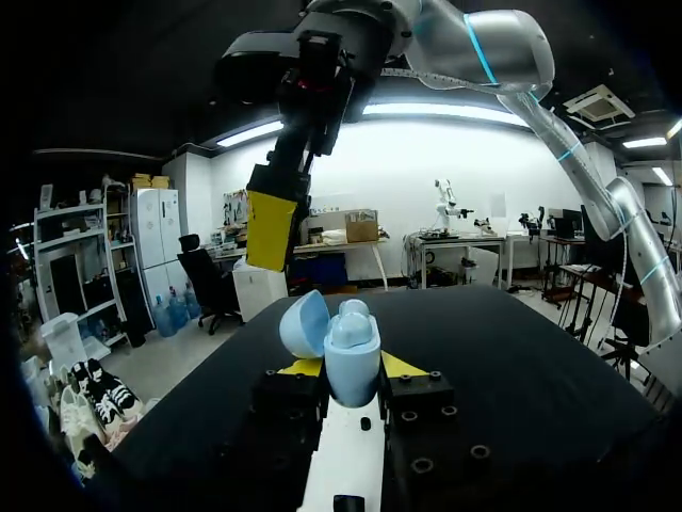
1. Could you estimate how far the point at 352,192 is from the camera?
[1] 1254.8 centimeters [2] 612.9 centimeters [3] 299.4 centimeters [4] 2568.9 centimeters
3
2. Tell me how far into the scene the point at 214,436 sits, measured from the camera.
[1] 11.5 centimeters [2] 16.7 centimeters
2
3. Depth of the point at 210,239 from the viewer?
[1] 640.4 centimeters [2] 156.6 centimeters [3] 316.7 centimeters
3
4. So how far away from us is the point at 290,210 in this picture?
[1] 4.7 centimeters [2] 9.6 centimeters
2
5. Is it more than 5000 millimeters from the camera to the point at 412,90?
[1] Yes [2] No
2
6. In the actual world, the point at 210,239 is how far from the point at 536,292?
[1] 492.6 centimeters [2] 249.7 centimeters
1
